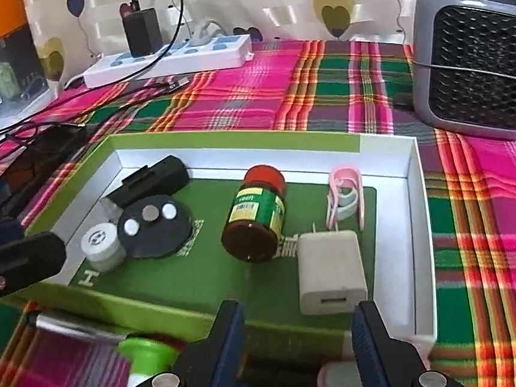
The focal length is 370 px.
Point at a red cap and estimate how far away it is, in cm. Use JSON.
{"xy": [268, 175], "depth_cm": 22.0}
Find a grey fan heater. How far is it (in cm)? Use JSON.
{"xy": [482, 36], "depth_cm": 23.1}
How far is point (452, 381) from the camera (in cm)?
7.5
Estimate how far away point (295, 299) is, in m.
0.190
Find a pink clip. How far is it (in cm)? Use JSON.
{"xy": [345, 177], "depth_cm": 24.0}
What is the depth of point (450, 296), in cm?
18.3
